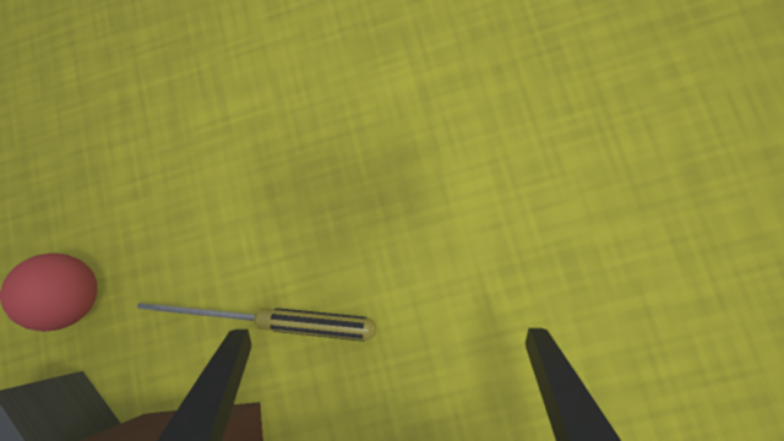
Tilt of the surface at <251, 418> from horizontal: 90°
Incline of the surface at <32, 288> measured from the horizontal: 23°
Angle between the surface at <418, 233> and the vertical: 90°
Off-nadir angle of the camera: 11°
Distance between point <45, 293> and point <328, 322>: 135 mm
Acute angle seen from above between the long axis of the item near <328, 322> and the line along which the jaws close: 5°
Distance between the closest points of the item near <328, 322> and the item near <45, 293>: 22 mm
